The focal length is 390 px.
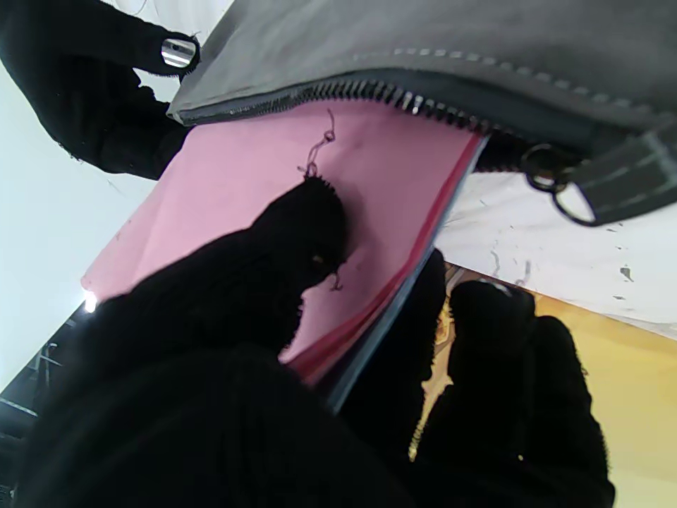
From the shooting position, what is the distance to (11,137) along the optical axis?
857 millimetres

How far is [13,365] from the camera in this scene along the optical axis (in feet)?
3.459

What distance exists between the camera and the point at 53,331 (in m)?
1.094

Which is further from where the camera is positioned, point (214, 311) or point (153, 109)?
point (153, 109)

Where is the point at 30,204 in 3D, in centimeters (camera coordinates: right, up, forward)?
(-75.2, 11.9, 93.4)

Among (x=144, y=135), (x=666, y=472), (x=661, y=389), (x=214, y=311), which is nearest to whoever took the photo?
(x=214, y=311)

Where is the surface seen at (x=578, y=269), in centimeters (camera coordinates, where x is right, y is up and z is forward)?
(25.3, -1.7, 40.3)

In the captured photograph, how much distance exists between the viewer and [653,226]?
29.5 centimetres

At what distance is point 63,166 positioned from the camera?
3.132 ft

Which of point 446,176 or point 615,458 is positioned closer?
point 446,176

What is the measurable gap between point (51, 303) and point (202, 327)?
126.6 cm

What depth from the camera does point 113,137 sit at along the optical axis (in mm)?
212

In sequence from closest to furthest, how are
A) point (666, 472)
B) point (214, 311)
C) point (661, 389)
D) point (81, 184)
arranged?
point (214, 311) < point (666, 472) < point (661, 389) < point (81, 184)

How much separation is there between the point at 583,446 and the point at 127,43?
240mm

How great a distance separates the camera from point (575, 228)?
1.147 feet

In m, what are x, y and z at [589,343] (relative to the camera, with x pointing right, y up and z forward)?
(0.295, -0.106, 0.450)

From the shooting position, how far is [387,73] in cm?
10.7

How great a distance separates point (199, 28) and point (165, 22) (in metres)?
0.097

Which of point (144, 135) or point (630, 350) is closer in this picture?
point (144, 135)

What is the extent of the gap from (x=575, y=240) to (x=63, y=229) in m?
1.148

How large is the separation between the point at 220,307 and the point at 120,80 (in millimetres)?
208

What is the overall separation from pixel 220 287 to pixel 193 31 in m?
0.578

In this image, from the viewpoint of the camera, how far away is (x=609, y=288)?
397mm
